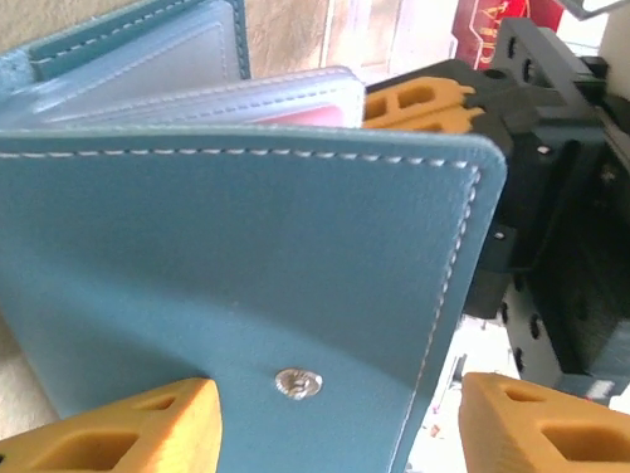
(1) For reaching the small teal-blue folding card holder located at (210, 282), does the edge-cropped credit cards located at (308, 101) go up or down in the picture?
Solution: down
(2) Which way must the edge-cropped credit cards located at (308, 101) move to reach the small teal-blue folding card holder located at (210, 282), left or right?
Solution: left
